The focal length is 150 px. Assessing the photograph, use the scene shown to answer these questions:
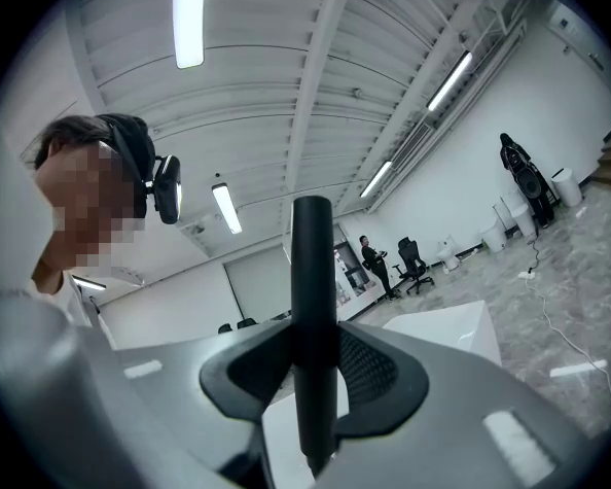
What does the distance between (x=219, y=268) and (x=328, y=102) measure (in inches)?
148.93

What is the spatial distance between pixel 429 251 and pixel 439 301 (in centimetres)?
212.5

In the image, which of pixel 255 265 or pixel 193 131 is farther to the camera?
pixel 255 265

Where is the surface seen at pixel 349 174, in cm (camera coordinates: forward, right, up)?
(310.1, 93.4, 152.8)

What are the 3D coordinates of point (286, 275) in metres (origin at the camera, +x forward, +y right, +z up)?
(3.839, -0.483, -0.777)

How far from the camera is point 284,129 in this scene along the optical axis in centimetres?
162.4

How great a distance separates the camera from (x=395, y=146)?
8.807ft

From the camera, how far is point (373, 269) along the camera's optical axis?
348.3 centimetres

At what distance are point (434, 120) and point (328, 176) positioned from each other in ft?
9.10

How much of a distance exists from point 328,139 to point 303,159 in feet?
1.57

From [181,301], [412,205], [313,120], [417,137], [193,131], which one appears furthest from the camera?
[412,205]

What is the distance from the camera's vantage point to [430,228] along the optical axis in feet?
10.59

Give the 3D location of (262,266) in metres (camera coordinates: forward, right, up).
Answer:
(3.787, -1.069, -0.537)

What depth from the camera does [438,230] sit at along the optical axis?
3.04 meters

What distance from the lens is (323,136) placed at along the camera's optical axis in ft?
6.39

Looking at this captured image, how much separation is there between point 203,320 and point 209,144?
3368mm

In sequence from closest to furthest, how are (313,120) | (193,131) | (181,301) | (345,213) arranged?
(193,131) → (313,120) → (181,301) → (345,213)

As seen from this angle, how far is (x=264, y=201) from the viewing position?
2446mm

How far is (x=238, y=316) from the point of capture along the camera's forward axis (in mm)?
3150

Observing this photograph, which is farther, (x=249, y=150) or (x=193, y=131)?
(x=249, y=150)

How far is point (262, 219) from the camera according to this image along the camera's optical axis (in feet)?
10.67

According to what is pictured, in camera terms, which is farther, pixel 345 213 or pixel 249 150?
pixel 345 213

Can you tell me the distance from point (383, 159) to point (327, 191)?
1496 millimetres
